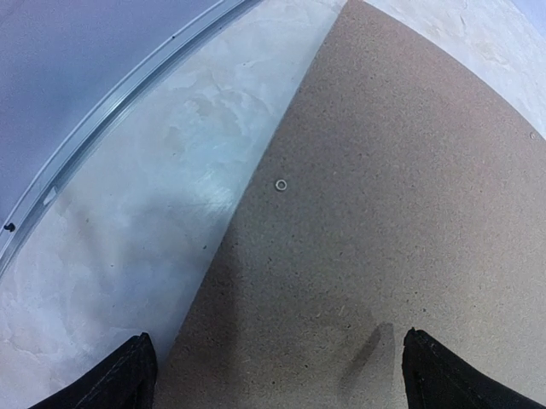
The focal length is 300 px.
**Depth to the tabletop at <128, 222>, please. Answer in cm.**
About 10.3 cm

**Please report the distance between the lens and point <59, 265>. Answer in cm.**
About 9.6 cm

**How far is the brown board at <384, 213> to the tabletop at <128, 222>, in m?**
About 0.099 m

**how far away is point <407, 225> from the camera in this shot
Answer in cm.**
About 11.6 cm

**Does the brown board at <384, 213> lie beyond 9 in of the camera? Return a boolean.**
False

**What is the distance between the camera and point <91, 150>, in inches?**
About 4.1 in

